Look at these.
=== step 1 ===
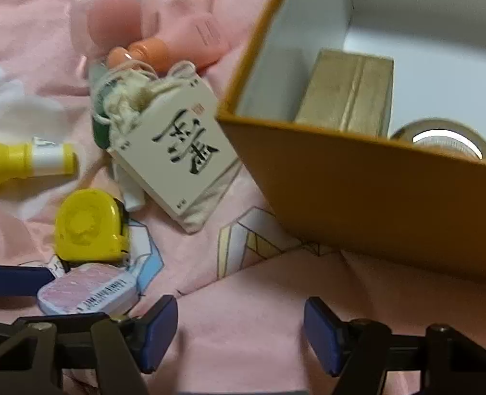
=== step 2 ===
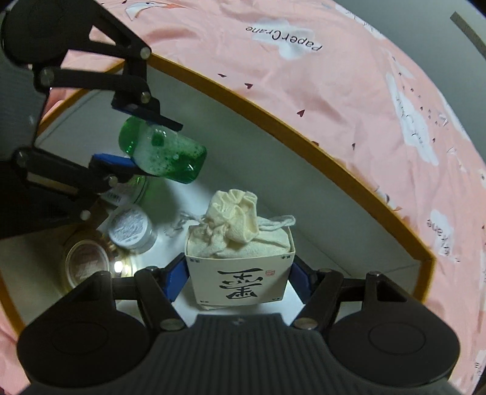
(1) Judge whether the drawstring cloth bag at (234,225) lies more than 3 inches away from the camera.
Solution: Yes.
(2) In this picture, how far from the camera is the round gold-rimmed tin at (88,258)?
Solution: 6.9 inches.
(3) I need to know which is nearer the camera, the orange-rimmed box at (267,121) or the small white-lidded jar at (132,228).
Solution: The orange-rimmed box.
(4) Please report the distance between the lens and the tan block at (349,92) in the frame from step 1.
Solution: 7.0 inches.
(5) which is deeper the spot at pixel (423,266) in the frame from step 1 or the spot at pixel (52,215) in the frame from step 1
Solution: The spot at pixel (52,215) in the frame from step 1.
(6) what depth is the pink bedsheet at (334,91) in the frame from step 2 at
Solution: 12.4 inches.
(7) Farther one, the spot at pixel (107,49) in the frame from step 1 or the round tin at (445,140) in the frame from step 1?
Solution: The spot at pixel (107,49) in the frame from step 1.
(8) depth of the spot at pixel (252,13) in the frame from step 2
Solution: 14.9 inches.
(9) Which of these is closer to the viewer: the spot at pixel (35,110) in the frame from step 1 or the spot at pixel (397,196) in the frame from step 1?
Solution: The spot at pixel (397,196) in the frame from step 1.
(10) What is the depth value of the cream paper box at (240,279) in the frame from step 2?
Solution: 4.9 inches.
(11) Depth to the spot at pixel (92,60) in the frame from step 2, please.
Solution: 9.3 inches.
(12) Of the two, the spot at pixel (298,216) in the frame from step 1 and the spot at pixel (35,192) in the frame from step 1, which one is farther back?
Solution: The spot at pixel (35,192) in the frame from step 1.
